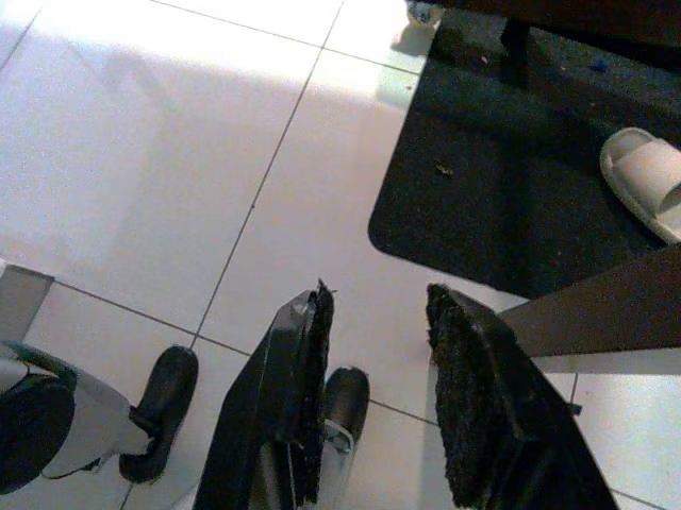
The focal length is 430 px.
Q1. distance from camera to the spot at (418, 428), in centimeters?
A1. 62.7 cm

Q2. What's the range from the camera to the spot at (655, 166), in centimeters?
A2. 68.2 cm

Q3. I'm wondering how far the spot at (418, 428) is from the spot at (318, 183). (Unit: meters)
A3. 0.433 m

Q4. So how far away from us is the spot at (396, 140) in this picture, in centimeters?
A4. 77.7 cm

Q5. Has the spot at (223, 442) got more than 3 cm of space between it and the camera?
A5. yes

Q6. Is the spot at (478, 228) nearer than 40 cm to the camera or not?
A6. no

